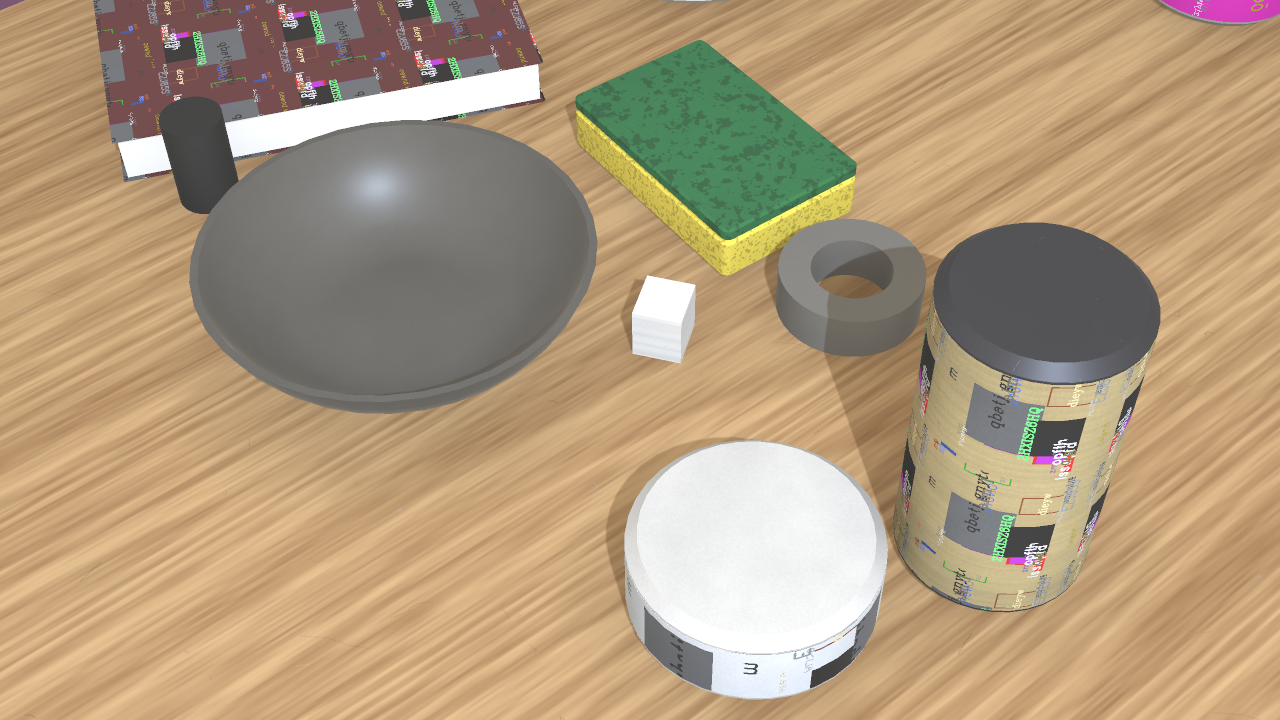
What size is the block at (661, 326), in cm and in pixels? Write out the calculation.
True span ~ 2.9 cm
Edges: (655, 357), (671, 280)
Apparent span = sqrt((671 - 655)**2 + (357 - 280)**2) = 79 px
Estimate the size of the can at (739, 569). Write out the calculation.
True span ~ 8.2 cm
Edges: (625, 569), (885, 569)
Apparent span = 885 - 625 = 260 px
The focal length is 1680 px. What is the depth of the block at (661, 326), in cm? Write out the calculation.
Distance from the camera = focal length * true span / apparent span = 1680 * 2.9 / 79 = 61.7 cm
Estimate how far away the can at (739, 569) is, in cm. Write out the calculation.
Distance from the camera = focal length * true span / apparent span = 1680 * 8.2 / 260 = 53.0 cm
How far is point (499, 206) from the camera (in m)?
0.671
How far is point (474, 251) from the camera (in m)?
0.671
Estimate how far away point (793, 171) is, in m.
0.671
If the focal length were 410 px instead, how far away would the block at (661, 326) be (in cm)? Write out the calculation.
Distance from the camera = focal length * true span / apparent span = 410 * 2.9 / 79 = 15.1 cm
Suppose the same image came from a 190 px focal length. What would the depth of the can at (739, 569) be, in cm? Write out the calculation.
Distance from the camera = focal length * true span / apparent span = 190 * 8.2 / 260 = 6.0 cm
